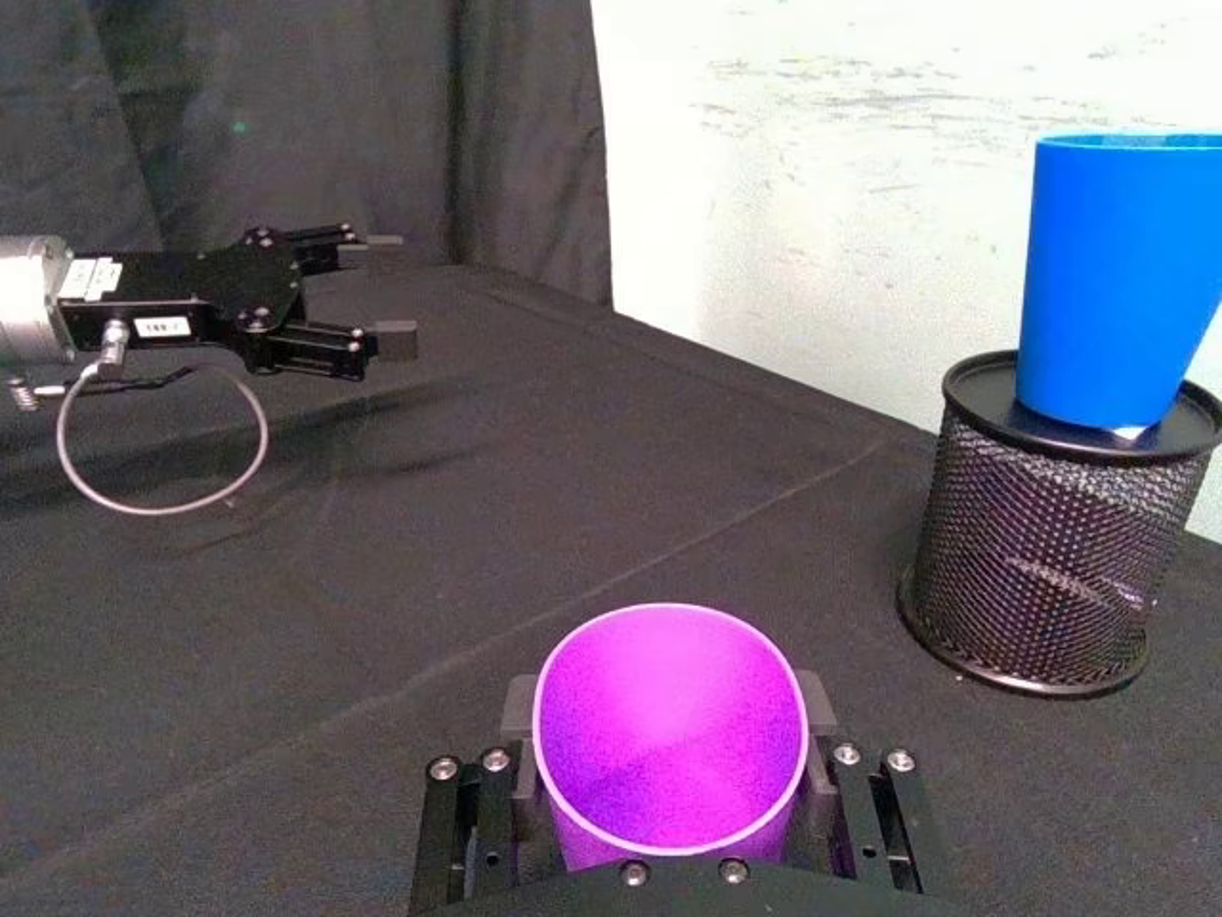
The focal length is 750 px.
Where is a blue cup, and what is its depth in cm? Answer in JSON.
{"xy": [1117, 285], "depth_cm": 21.1}
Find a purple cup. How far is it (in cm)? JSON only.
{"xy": [663, 736], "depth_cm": 17.4}
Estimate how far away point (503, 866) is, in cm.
12.2
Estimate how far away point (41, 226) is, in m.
0.64
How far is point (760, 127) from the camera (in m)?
0.84
